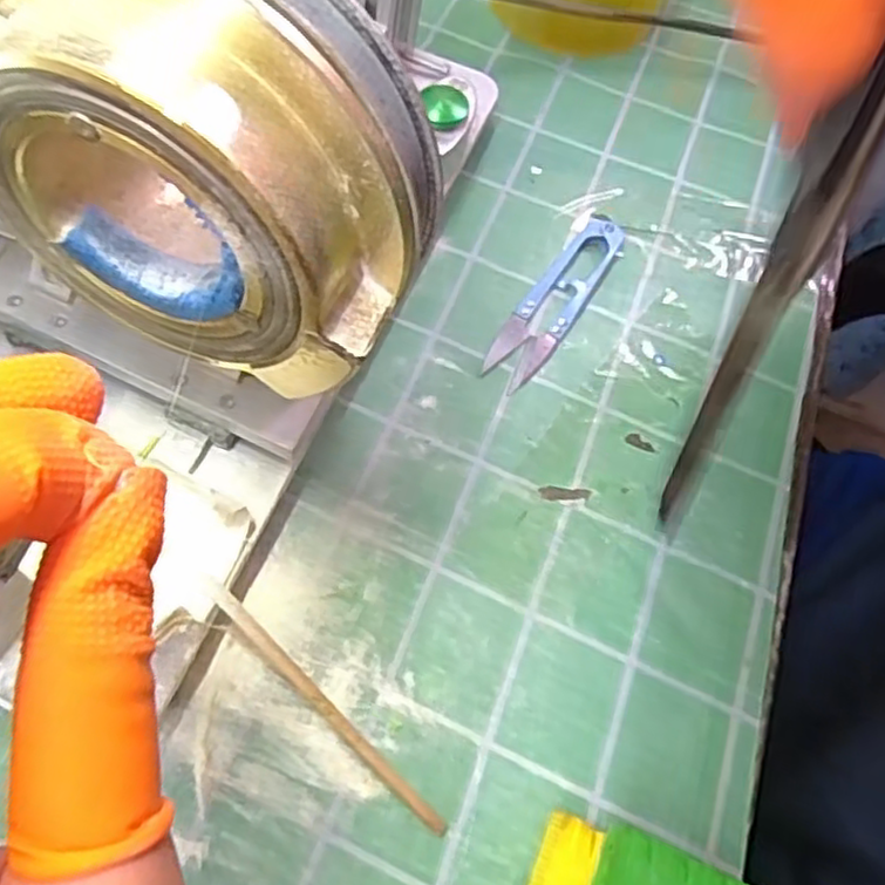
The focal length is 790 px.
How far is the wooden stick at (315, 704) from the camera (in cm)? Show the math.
Endpoints: (204, 582), (440, 836)
True span ~ 11.6 cm
Apparent span = sqrt((440 - 204)**2 + (836 - 582)**2) = 347 px
Distance = focal length * true span / apparent span = 790 * 11.6 / 347 = 26.4 cm
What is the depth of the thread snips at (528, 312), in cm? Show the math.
Endpoints: (623, 230), (508, 391)
True span ~ 9.0 cm
Apparent span = sqrt((623 - 508)**2 + (391 - 230)**2) = 198 px
Distance = focal length * true span / apparent span = 790 * 9.0 / 198 = 35.9 cm
